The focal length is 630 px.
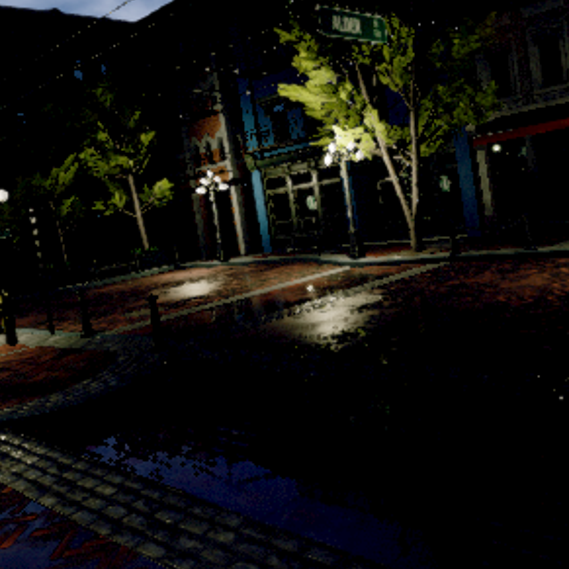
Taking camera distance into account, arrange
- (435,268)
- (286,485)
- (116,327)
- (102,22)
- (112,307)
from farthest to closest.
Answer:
(102,22), (112,307), (435,268), (116,327), (286,485)

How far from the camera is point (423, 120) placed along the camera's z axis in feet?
57.6

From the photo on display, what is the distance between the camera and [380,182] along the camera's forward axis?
2300 centimetres

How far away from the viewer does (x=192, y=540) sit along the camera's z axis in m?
4.08

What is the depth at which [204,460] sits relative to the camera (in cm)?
534

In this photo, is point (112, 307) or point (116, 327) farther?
point (112, 307)

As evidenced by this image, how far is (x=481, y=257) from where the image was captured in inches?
565

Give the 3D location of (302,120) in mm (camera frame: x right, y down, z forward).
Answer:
(758, -6545, 24152)

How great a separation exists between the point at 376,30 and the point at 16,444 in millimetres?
8279

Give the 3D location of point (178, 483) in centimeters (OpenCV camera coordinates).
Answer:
(-76, 146, 497)

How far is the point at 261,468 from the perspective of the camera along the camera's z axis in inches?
195

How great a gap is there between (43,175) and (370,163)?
13305mm

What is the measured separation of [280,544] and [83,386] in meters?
5.41

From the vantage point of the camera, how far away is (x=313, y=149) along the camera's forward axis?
921 inches

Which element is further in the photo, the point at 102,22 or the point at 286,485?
the point at 102,22

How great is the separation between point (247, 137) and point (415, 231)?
37.7 ft

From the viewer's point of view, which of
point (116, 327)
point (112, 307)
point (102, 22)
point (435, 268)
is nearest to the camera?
point (116, 327)

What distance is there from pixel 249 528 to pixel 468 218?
55.0 feet

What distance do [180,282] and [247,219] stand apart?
814 centimetres

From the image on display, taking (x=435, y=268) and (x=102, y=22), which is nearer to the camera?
(x=435, y=268)

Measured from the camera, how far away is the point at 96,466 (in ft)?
18.6

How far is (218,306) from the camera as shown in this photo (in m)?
14.2

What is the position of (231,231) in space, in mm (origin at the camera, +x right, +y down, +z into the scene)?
(-2322, -2586, 29293)
